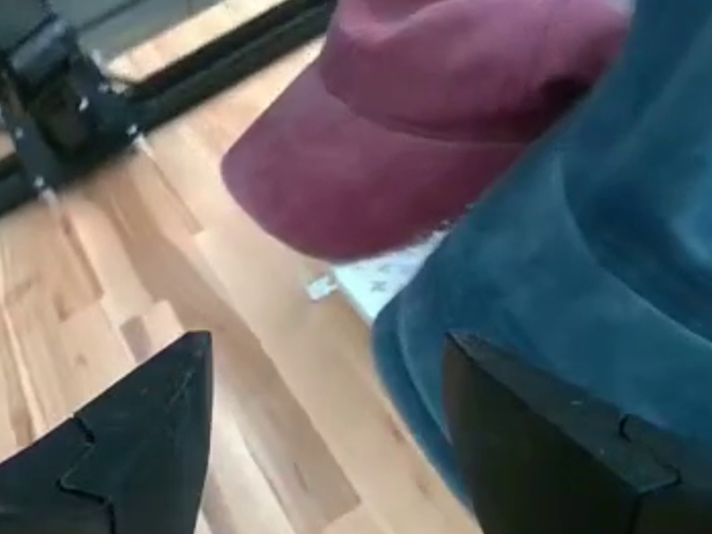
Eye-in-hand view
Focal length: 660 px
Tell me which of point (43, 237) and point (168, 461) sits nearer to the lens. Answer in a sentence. For point (43, 237) versus point (168, 461), closer to the camera is point (168, 461).
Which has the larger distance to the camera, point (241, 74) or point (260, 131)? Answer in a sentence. Of point (241, 74) and point (260, 131), the more remote from the camera is point (241, 74).
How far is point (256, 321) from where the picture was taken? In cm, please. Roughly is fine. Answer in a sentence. The estimated depth of point (256, 321) from the camera is 49 centimeters.
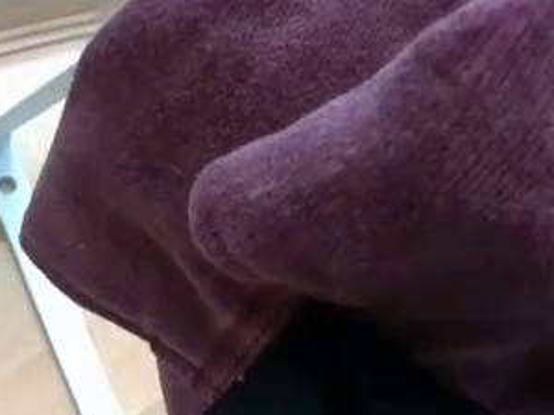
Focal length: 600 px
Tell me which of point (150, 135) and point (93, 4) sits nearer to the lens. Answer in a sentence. For point (150, 135) versus point (93, 4), closer to the camera is point (150, 135).
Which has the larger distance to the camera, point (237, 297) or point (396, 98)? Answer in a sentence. Of point (237, 297) and point (396, 98), the more remote from the camera is point (237, 297).
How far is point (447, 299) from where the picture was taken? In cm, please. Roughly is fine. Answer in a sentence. The estimated depth of point (447, 299) from the camera is 9 centimeters.
